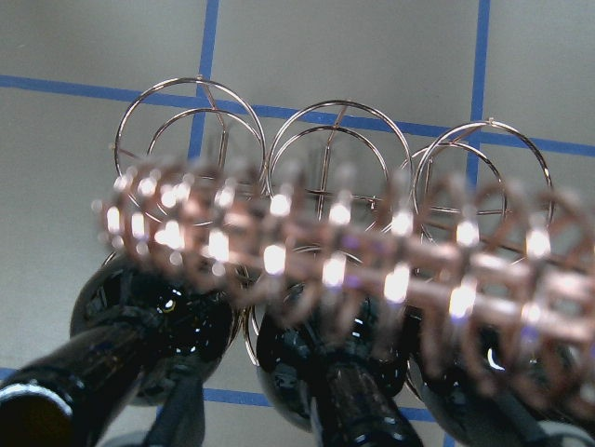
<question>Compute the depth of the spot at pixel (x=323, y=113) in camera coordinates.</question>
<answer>Somewhere near 14.4 in.</answer>
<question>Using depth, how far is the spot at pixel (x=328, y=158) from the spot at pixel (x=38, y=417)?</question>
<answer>Somewhere around 11.5 in.</answer>
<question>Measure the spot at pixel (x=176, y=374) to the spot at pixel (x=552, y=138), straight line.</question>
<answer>Roughly 14.2 in.</answer>
